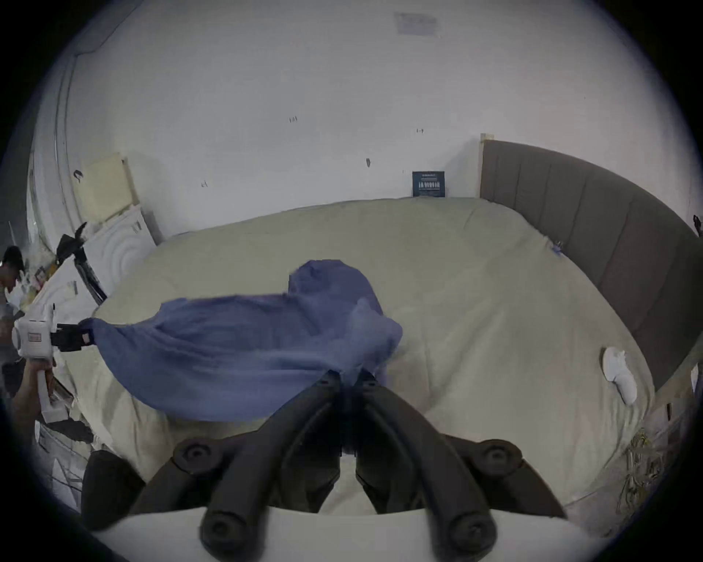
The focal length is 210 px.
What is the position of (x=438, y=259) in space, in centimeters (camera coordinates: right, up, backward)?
(20.8, 5.3, -47.2)

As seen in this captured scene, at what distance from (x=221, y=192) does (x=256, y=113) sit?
50.4 cm

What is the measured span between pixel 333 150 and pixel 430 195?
0.557 m

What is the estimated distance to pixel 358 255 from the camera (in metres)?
0.538

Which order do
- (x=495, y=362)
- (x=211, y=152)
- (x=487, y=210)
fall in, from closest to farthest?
(x=495, y=362) < (x=487, y=210) < (x=211, y=152)

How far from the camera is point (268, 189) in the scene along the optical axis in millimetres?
1014

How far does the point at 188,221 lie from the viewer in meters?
1.114

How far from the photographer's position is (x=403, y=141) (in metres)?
0.856

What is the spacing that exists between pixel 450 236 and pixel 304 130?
848 millimetres

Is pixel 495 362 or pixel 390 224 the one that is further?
pixel 390 224

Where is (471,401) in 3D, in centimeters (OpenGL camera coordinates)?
(15.9, -16.0, -21.7)

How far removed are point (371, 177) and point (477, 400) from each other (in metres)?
1.030

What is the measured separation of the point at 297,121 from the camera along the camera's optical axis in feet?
2.627

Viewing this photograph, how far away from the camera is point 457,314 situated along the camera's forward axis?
1.098 feet

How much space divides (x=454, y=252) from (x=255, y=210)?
1.070m

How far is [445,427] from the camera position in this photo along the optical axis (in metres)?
0.200

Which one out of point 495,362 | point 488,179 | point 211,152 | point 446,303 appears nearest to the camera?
point 495,362

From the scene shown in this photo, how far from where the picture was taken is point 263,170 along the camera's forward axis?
951 mm

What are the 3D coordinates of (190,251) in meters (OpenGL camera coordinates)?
(-0.746, 0.137, -0.769)

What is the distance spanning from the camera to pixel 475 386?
232mm

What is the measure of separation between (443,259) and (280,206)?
3.080 feet

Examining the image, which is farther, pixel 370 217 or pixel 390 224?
pixel 370 217

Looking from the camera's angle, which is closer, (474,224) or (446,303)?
(446,303)
